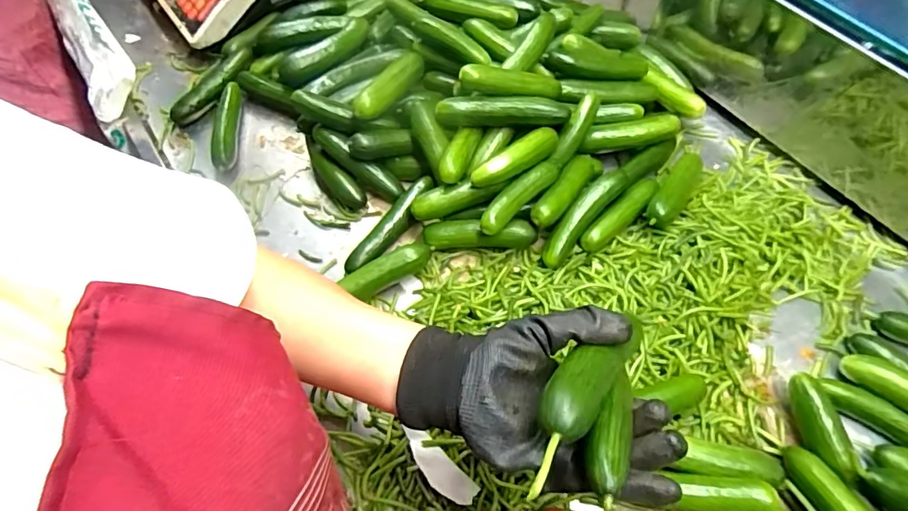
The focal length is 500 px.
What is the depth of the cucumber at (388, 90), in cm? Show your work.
Edge pixels: (356, 117), (421, 56)
Physical size ≈ 10.0 cm
Size in the image = √((421 - 356)² + (117 - 56)²) = 89 px
Distance = focal length · physical size / size in the image = 500 · 10.0 / 89 = 56.2 cm
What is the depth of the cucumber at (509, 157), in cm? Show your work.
Edge pixels: (472, 185), (556, 132)
Physical size ≈ 10.0 cm
Size in the image = √((556 - 472)² + (185 - 132)²) = 99 px
Distance = focal length · physical size / size in the image = 500 · 10.0 / 99 = 50.5 cm
